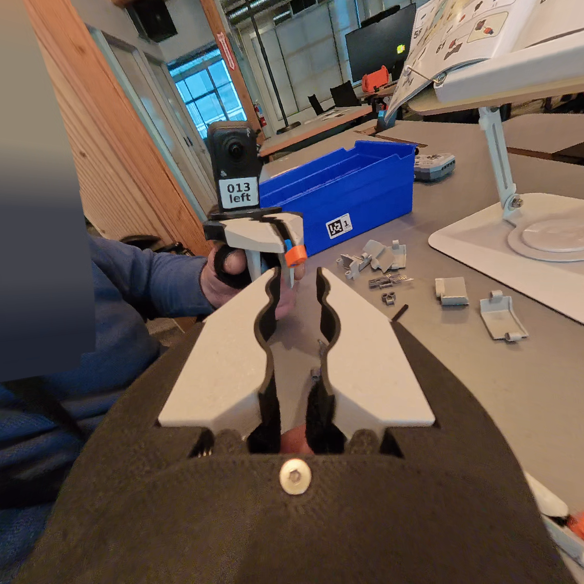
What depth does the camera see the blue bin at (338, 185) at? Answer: 383 millimetres
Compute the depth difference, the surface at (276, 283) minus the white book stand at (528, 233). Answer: -159 millimetres
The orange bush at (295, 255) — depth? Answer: 151 millimetres
